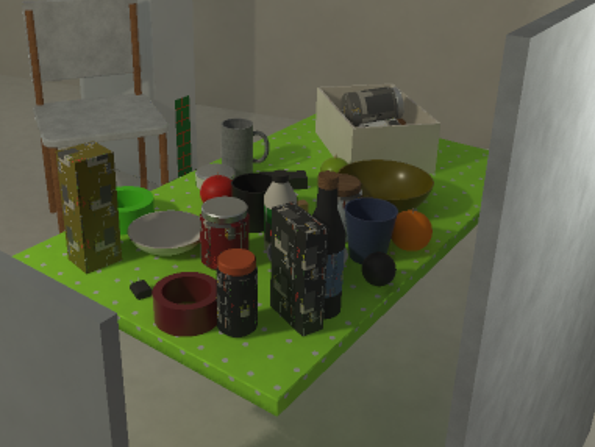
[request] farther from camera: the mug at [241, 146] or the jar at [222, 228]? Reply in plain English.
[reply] The mug, I'd say.
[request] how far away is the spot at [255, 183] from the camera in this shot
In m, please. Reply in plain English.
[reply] The depth is 1.398 meters.
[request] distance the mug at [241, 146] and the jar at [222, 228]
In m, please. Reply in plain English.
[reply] 0.397 meters or so.
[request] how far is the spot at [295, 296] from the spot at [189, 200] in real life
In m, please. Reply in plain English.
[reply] I get 0.481 meters.
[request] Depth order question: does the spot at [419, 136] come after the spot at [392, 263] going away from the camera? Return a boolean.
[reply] true
